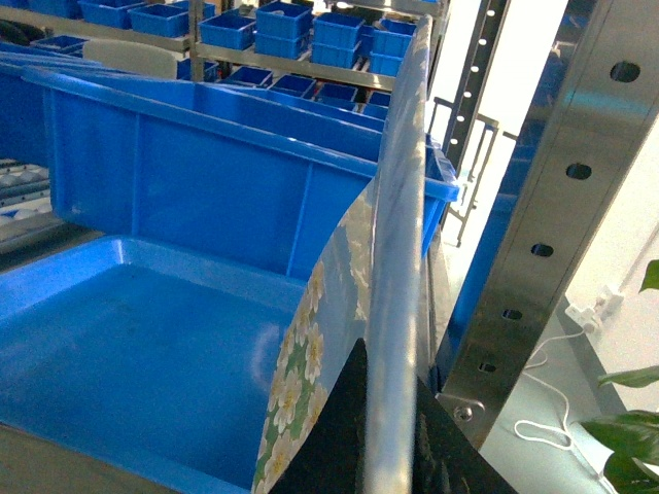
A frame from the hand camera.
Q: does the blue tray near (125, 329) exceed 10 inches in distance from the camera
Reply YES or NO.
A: YES
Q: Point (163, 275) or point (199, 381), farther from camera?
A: point (163, 275)
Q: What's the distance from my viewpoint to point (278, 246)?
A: about 17.8 inches
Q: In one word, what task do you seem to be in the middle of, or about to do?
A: Sorting
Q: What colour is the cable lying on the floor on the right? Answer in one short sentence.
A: The cable is white.
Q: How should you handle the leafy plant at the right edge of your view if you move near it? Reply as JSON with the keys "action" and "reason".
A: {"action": "move slowly and keep clear of the leaves", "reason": "leaves can bend or tear easily if they are knocked"}
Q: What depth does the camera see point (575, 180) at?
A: about 8.9 inches
